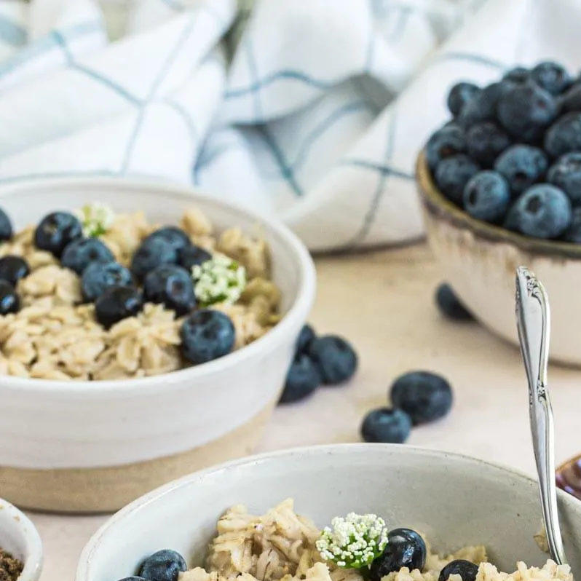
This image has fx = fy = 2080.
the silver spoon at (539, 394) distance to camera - 56.7 cm
